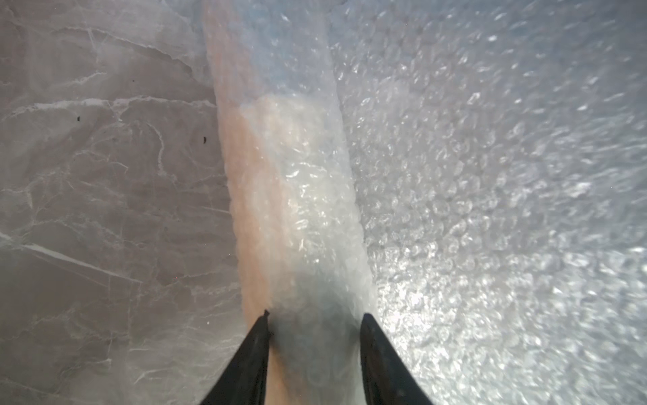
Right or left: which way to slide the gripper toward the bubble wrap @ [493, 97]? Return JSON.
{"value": "right"}

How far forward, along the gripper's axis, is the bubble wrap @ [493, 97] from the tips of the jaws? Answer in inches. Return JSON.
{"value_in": 3.1}

